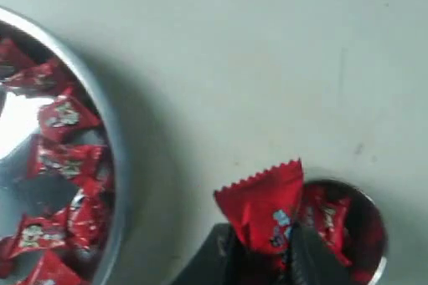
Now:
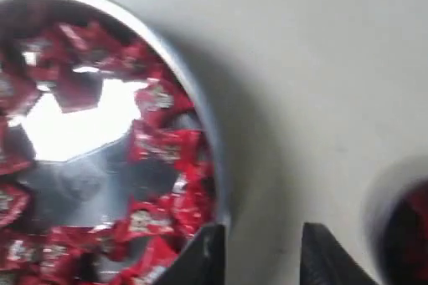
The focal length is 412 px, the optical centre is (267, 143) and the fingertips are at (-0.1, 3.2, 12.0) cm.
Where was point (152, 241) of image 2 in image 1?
[43, 255]
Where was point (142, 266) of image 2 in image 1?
[30, 281]
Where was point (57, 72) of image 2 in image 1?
out of view
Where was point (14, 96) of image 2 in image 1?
out of view
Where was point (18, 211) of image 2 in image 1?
out of view
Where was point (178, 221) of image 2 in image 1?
[72, 235]
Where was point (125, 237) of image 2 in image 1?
[13, 253]
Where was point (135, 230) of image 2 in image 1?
[25, 245]
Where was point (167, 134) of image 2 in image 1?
[69, 149]
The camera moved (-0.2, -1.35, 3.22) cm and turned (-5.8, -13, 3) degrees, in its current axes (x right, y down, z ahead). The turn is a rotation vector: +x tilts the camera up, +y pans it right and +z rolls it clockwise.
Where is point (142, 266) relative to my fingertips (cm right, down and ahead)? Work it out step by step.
Match in image 1: (30, 281)
Lens distortion: small
Corrected for the turn = (30, 281) rotated by (5.8, 13, -3) degrees = (152, 234)
Disparity in y = 234 - 266 = -32 px
Pixels from centre = 234 - 143 = 91 px
Depth = (focal length · move down - pixels from centre · move ahead) / disparity = (412 · (-1.35) - 91 · 3.22) / (-32) = (-556.2 - 293.02) / (-32) = -849.22 / (-32) = 26.5 cm
Right of the camera = (x - centre x) · depth / focal length = (142 - 267) · 26.5 / 412 = -8.0 cm
Down from the camera = (y - centre y) · depth / focal length = (266 - 143) · 26.5 / 412 = 7.9 cm
From the fingertips = (right, down, depth) - fingertips = (-8.0, 7.9, 26.5) - (-0.1, 3.2, 12.0) = (-7.9, 4.7, 14.5) cm
Would closing now pinch that exact spot? no
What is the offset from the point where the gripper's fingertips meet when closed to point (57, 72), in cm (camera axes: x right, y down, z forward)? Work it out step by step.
Match in image 1: out of view, so can't triangulate
Estimated depth ≈ 26.1 cm
Right of the camera = (x - centre x) · depth / focal length = (57 - 267) · 26.1 / 412 = -13.3 cm
Down from the camera = (y - centre y) · depth / focal length = (72 - 143) · 26.1 / 412 = -4.5 cm
From the fingertips = (right, down, depth) - fingertips = (-13.3, -4.5, 26.1) - (-0.1, 3.2, 12.0) = (-13.2, -7.7, 14.1) cm
Would closing now pinch that exact spot? no
